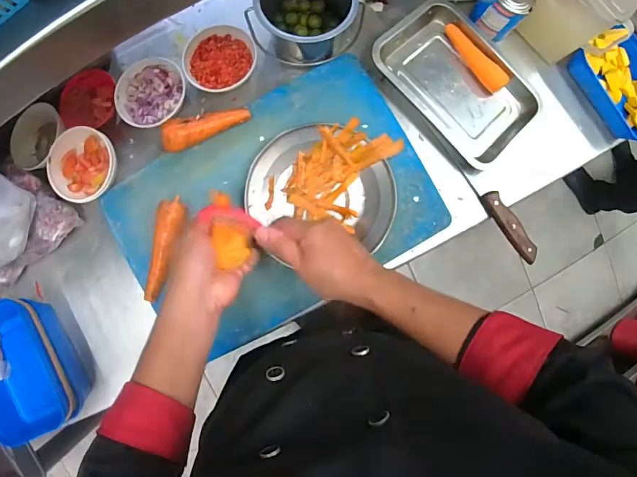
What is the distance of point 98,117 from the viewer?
1.977 ft

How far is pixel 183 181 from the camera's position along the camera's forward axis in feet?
2.024

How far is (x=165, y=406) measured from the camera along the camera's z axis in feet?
1.260

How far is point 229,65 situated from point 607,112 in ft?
2.099

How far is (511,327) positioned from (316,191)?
0.332 metres

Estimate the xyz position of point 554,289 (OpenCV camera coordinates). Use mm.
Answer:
(916, 189, 1535)

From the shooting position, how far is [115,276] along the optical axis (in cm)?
62.9

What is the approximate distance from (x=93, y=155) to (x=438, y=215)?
0.516 metres

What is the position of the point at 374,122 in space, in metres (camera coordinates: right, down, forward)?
(0.082, -0.169, 0.627)

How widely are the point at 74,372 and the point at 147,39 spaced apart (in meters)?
0.540

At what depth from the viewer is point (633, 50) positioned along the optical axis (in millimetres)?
625

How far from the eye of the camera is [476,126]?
65.0cm

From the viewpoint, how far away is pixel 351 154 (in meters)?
0.608

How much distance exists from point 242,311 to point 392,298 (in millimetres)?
250

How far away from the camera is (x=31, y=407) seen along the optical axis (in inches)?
21.21

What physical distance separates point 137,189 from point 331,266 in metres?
0.320

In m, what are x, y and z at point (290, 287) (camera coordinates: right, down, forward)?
(-0.039, 0.067, 0.606)

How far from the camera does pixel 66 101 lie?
607 millimetres
